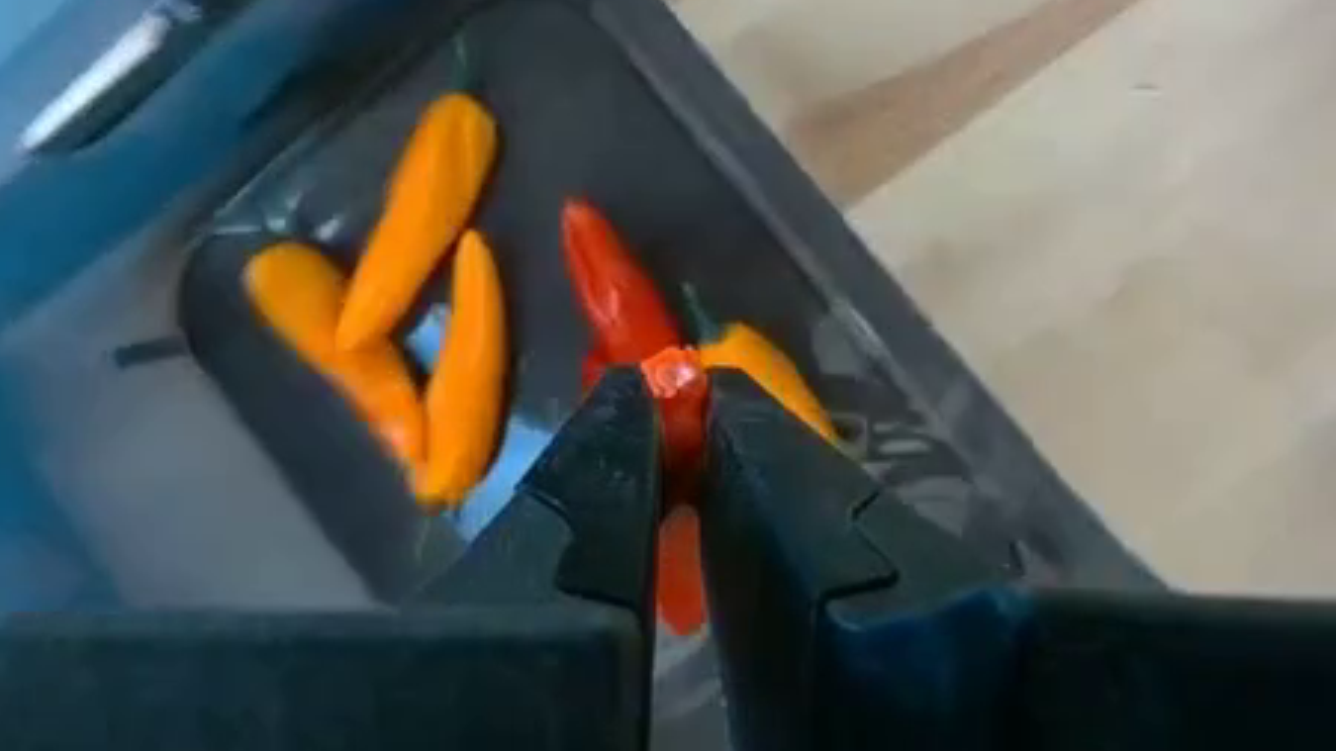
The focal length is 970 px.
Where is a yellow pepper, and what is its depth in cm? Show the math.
Position in the image: (295, 283)
Endpoints: (261, 249), (423, 435)
Apparent size = √((423 − 261)² + (435 − 249)²) = 247 px
Physical size ≈ 5.3 cm
Distance = focal length × physical size / apparent size = 970 × 5.3 / 247 = 20.8 cm
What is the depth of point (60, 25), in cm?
14.2
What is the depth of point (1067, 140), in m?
0.193
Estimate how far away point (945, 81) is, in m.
0.197
